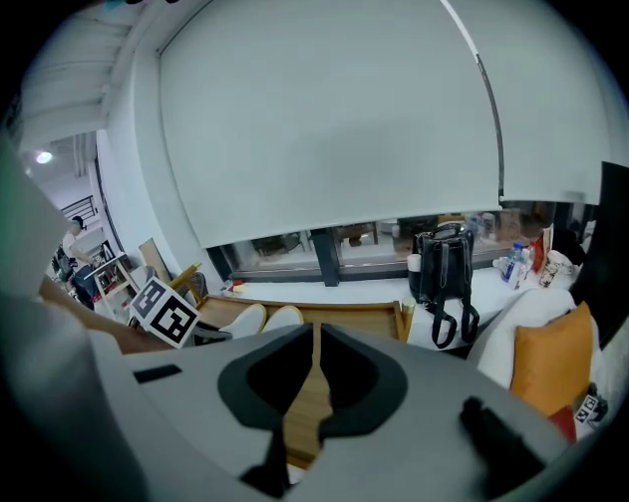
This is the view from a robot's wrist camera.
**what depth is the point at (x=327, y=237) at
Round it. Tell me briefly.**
Along the camera's viewing axis, the point at (x=327, y=237) is 72 cm out.

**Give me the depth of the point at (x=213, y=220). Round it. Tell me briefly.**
The point at (x=213, y=220) lies at roughly 81 cm from the camera.

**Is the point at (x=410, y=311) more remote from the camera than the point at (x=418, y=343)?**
No

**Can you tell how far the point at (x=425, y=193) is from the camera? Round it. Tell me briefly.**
From where the picture was taken, the point at (x=425, y=193) is about 47 cm away.

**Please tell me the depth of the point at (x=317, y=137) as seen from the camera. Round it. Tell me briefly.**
The camera is separated from the point at (x=317, y=137) by 48 cm.

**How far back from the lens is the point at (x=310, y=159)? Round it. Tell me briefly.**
The camera is separated from the point at (x=310, y=159) by 53 cm.

